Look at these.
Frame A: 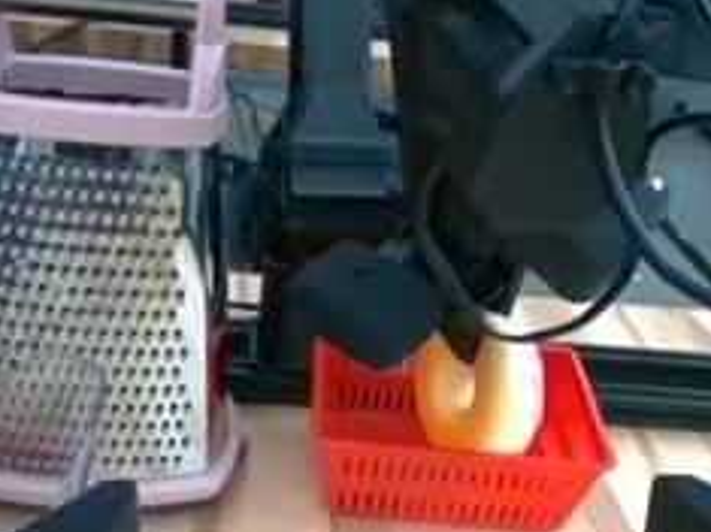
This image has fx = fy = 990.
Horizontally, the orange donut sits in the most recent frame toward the right.
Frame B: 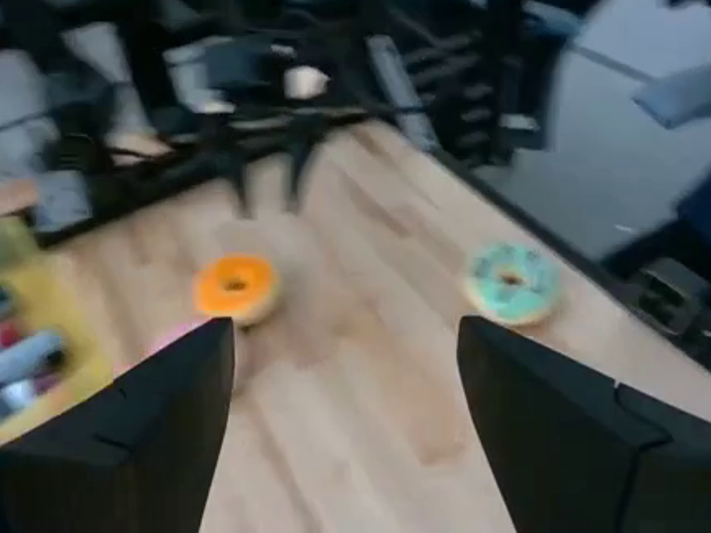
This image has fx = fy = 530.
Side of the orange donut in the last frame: left.
